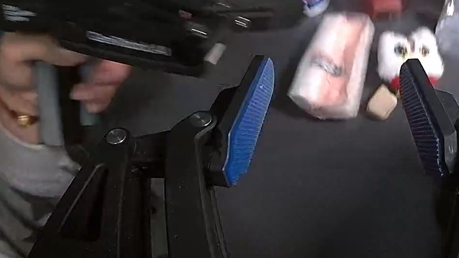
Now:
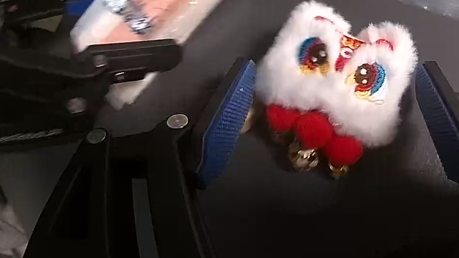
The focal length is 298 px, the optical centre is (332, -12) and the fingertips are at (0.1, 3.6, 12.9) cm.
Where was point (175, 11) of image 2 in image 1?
[350, 64]
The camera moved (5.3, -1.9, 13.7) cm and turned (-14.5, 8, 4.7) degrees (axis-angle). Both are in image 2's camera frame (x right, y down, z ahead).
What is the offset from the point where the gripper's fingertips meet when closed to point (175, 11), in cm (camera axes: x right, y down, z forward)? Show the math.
Same point in image 1: (350, 64)
Lens distortion: too large to triangulate
Depth by eye ≈ 14.7 cm
Right of the camera ≈ -8.6 cm
Down from the camera ≈ 1.2 cm
Offset = (right, down, depth) − fingertips = (-8.6, 1.2, 14.7) − (0.1, 3.6, 12.9) = (-8.7, -2.4, 1.8) cm
Between the fingers? no
